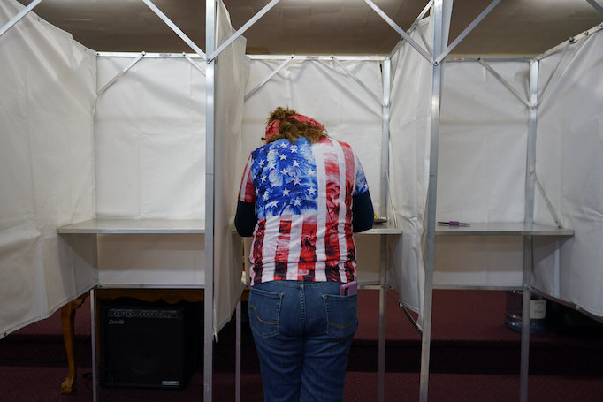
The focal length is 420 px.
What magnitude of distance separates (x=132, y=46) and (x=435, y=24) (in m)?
4.42

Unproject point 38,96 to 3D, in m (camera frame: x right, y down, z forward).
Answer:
(-1.06, -0.42, 1.70)

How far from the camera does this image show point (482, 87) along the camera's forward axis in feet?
7.28

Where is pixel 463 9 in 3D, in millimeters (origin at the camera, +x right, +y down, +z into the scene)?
(1521, -1799, 3938)

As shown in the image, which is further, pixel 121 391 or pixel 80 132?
pixel 121 391

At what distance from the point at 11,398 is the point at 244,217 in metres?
2.01

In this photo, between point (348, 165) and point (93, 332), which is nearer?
point (348, 165)

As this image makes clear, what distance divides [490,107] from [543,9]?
251cm

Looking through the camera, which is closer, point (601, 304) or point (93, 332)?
point (601, 304)

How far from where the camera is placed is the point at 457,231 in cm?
186

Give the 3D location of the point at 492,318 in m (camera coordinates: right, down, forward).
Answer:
(1.74, 1.07, 3.82)

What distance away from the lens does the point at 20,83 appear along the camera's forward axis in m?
1.59

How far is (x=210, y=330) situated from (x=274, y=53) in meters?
4.29

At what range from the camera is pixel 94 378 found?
2.26 m

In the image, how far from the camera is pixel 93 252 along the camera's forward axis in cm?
223

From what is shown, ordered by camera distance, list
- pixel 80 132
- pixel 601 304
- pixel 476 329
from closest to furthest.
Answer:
pixel 601 304 < pixel 80 132 < pixel 476 329

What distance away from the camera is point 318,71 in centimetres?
226

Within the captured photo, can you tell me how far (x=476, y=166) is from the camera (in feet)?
7.36

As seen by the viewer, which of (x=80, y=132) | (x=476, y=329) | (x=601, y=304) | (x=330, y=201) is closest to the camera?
(x=330, y=201)

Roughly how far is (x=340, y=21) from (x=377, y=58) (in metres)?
2.26

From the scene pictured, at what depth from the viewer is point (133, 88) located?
7.24 feet

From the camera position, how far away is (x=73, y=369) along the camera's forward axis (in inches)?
98.7

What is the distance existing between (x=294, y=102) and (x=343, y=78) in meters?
0.29
